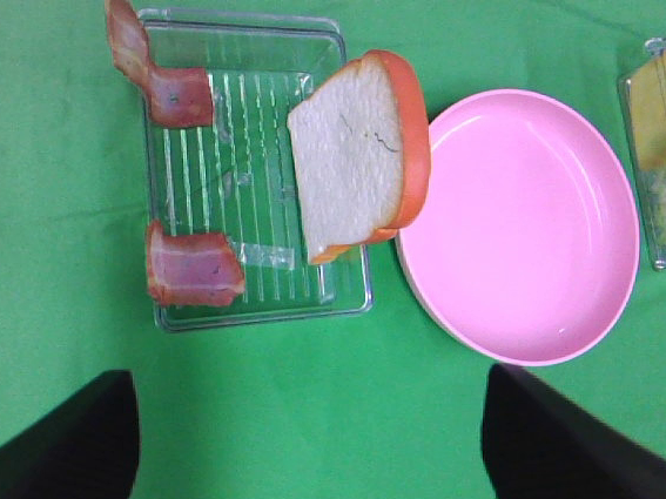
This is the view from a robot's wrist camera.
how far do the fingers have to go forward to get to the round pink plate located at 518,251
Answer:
~32.4 cm
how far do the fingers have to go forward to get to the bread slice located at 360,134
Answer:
~22.2 cm
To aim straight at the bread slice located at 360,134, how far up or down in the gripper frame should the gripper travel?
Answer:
up by 2.1 cm
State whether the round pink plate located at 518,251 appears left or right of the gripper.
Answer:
right
